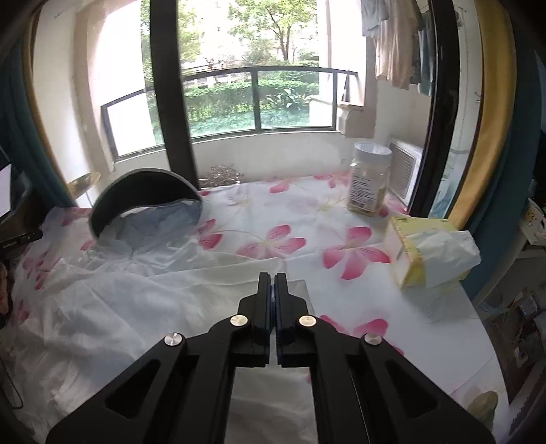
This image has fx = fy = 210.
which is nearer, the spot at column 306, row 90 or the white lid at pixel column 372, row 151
the white lid at pixel column 372, row 151

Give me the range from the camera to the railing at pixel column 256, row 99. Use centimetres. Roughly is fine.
164 centimetres

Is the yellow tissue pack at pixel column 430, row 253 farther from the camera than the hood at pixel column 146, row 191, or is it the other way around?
the hood

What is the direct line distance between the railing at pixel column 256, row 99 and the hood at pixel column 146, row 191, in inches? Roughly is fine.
66 inches

